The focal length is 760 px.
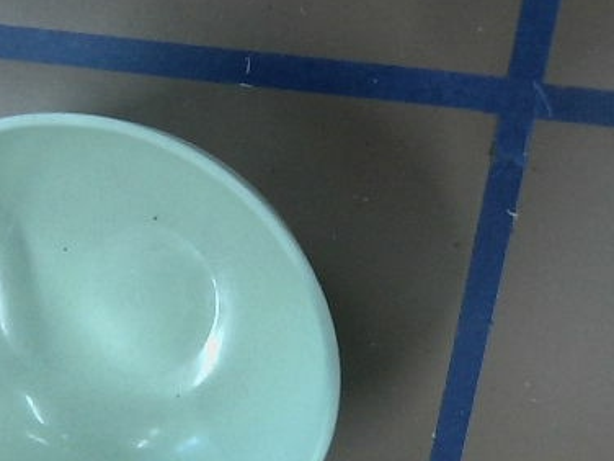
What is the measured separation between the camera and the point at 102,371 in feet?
0.820

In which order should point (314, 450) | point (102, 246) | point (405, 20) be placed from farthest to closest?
1. point (102, 246)
2. point (405, 20)
3. point (314, 450)

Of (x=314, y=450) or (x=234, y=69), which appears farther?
(x=234, y=69)

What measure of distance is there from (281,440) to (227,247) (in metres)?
0.059

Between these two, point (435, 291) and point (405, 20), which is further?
point (435, 291)

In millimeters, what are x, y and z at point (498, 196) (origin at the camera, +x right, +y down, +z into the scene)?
(57, -10, 230)

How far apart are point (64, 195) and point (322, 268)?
0.084m

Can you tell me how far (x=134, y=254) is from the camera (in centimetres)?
23.9

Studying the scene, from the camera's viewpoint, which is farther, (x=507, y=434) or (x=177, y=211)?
(x=507, y=434)

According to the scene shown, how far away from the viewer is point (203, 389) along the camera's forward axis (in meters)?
0.245

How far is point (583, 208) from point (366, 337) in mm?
76

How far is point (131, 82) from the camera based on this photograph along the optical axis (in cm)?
22.7

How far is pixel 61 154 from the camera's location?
219mm

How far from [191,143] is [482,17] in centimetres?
9.1

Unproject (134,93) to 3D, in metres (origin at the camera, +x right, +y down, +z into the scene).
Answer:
(-0.052, -0.041, 0.228)

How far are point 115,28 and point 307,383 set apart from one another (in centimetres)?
11.7

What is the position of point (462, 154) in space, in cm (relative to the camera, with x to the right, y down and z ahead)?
(4.5, -2.2, 22.7)

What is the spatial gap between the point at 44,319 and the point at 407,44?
14.4 centimetres

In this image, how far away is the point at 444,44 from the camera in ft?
0.717

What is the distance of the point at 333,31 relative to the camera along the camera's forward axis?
0.720 ft

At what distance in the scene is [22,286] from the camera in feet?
0.792

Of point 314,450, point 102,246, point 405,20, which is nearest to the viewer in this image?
point 314,450

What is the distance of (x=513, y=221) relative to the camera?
23.2 centimetres
